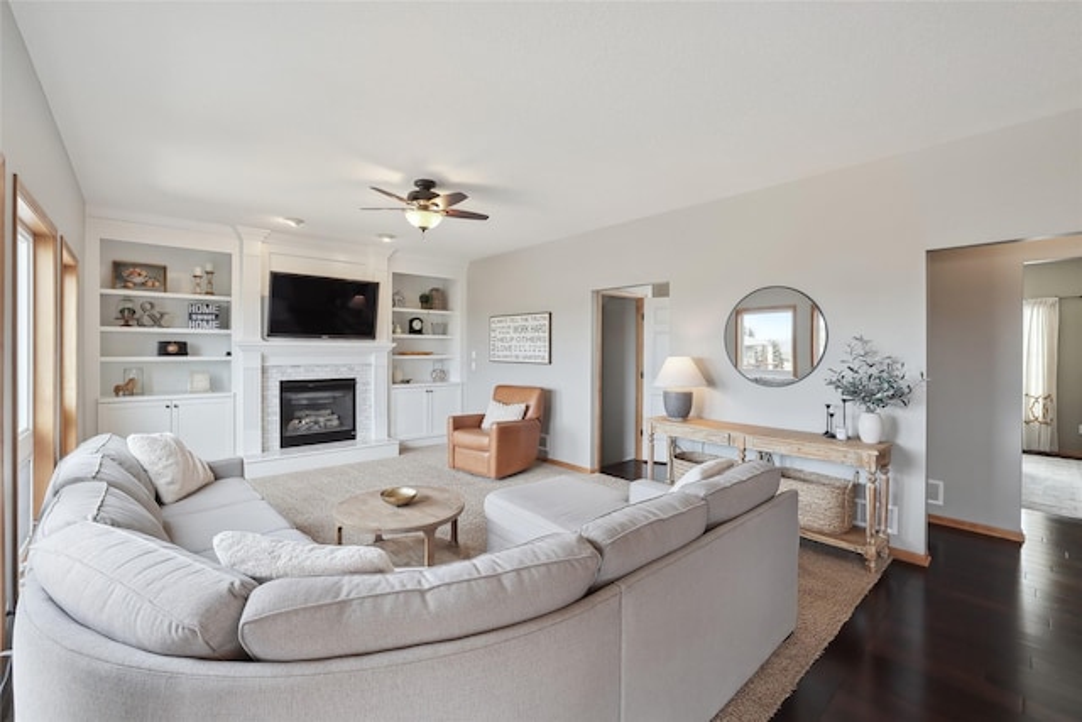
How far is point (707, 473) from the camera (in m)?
2.30
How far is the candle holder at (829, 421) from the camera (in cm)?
339.7
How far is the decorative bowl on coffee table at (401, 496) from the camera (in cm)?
298.6
